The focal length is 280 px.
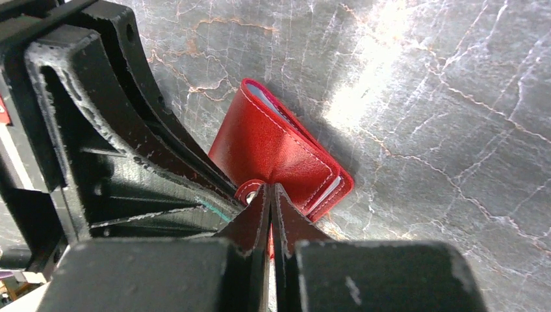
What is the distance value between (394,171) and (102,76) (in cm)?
12.0

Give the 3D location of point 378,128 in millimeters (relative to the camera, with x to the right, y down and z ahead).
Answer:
(47, -13, 125)

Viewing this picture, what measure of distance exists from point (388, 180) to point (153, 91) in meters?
0.11

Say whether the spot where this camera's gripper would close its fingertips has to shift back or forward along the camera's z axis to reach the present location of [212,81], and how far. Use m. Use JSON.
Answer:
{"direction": "forward", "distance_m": 0.031}

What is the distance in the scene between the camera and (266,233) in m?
0.09

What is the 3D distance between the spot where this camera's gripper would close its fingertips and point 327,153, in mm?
35

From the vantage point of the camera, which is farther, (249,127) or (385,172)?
(249,127)

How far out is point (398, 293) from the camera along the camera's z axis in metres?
0.03

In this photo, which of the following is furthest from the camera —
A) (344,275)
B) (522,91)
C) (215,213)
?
(215,213)

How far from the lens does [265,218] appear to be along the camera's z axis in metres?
0.10

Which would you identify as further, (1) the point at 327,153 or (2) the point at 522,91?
(1) the point at 327,153

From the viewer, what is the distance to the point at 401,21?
0.11 metres

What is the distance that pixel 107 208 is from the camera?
12.7 cm

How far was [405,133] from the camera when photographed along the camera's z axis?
0.389 ft

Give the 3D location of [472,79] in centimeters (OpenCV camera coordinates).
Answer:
(7.1, -2.8, 9.9)

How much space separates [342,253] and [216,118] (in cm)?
16.7

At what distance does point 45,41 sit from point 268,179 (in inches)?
4.21

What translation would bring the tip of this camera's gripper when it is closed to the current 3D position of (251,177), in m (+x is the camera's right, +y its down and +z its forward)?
(-0.011, -0.006, 0.009)

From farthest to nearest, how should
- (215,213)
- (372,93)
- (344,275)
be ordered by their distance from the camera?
(215,213) → (372,93) → (344,275)

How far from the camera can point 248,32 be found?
15.3cm

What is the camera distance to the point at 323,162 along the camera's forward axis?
0.452 ft

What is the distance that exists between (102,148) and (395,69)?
0.12 meters

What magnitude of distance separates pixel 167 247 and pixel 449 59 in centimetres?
11.3

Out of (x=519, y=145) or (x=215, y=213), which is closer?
(x=519, y=145)

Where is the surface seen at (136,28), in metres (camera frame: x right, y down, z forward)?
(-0.056, -0.052, 0.113)

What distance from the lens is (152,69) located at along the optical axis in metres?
0.22

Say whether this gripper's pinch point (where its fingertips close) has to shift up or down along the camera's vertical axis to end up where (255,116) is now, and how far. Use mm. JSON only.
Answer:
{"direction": "up", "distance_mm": 39}
